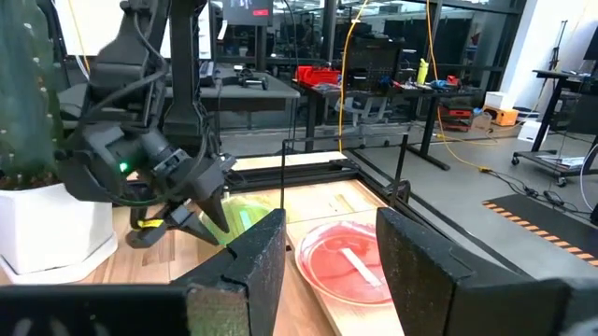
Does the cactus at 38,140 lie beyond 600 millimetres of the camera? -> no
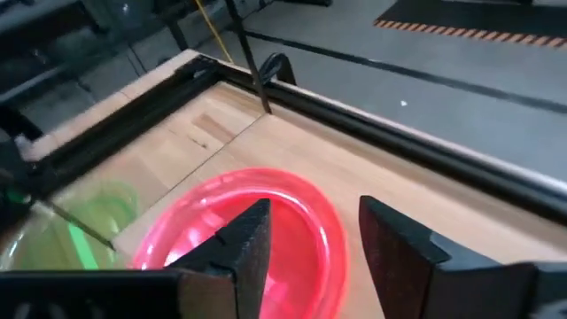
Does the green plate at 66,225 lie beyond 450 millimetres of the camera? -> no
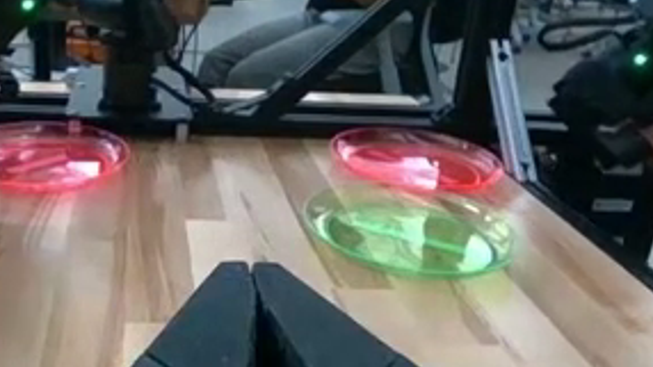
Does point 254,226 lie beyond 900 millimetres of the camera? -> no
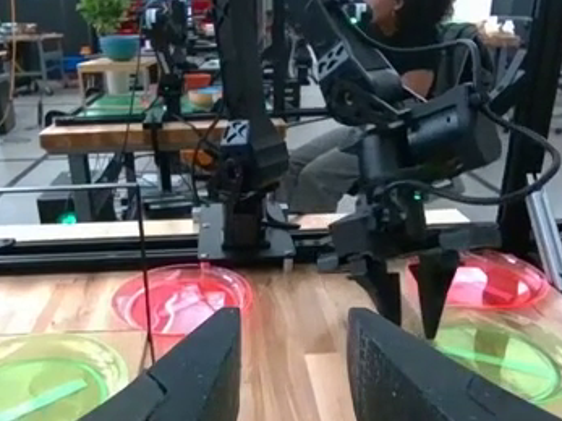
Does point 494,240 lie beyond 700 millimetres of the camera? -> no
